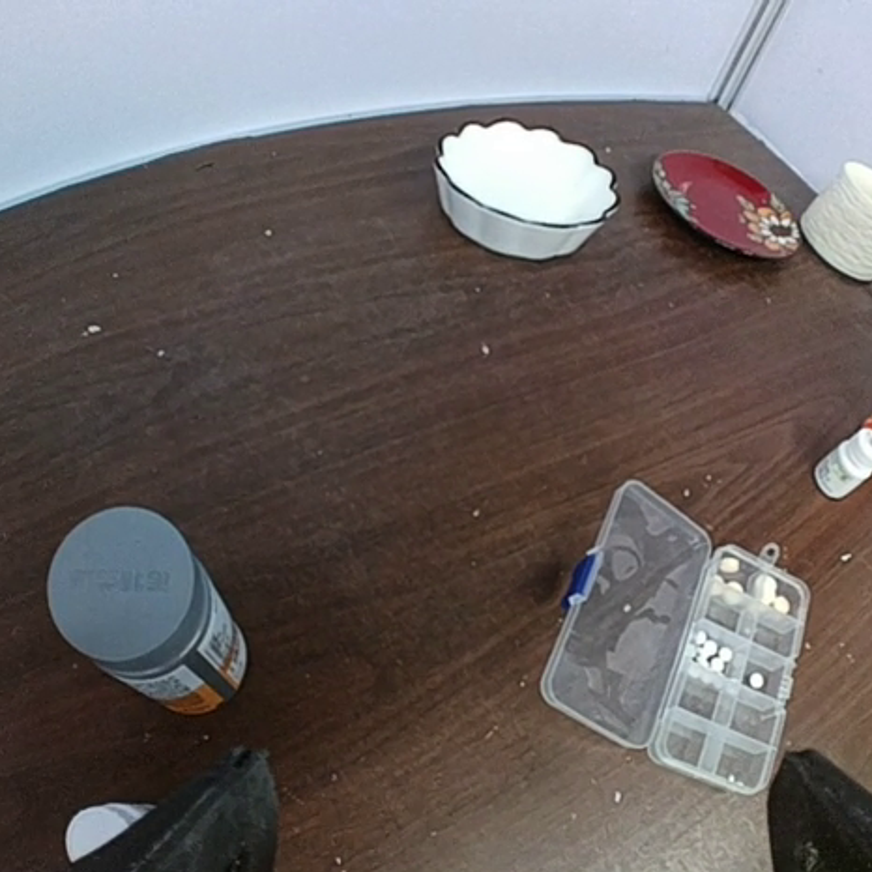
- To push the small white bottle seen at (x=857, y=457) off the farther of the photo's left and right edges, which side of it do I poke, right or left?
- right
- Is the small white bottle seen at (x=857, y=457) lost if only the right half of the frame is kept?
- no
